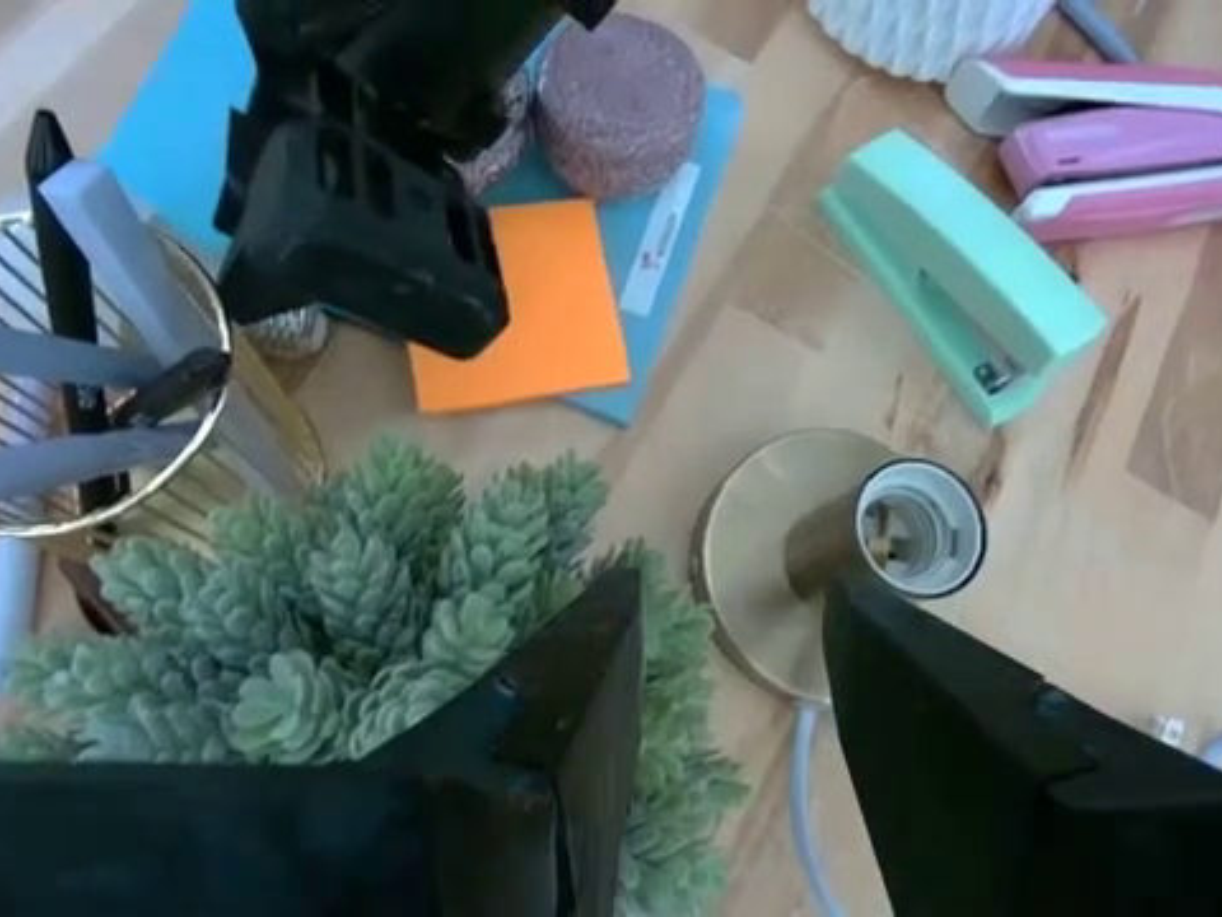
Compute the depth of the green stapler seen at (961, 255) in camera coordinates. 295mm, roughly.
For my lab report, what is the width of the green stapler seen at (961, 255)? Close to 51mm.
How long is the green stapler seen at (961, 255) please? 111mm or so.
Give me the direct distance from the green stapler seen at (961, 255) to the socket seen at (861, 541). Estimated: 127mm.
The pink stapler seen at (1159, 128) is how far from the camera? Around 346mm.
